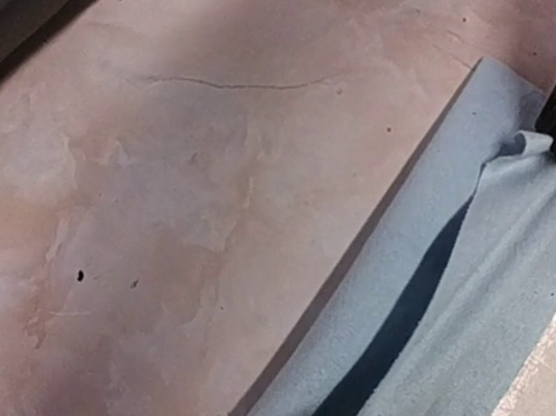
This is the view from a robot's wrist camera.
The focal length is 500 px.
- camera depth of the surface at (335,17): 6.0 in
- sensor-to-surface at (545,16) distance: 5.8 in
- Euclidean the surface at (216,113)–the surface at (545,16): 4.7 in
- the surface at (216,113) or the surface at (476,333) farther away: the surface at (216,113)
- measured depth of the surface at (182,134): 5.7 in
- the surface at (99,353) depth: 5.1 in
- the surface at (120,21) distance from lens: 6.4 in
